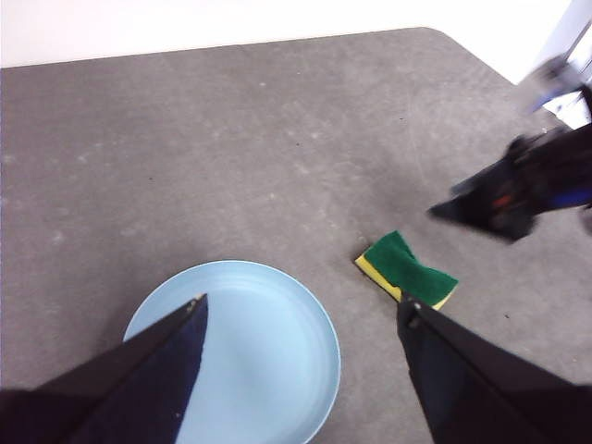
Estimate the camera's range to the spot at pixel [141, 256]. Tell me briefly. Roughly 46.7 cm from the viewpoint.
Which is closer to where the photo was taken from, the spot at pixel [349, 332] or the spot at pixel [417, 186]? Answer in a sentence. The nearer one is the spot at pixel [349, 332].
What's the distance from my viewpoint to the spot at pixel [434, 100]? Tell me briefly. Roughly 84.8 cm from the viewpoint.
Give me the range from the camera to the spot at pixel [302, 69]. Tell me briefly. 81.0 cm.
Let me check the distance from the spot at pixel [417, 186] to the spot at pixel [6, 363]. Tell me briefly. Best guess: 55.7 cm.
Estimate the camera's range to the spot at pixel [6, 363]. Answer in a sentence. It's about 36.7 cm away.
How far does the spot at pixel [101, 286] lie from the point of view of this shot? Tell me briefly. Roughly 43.4 cm from the viewpoint.
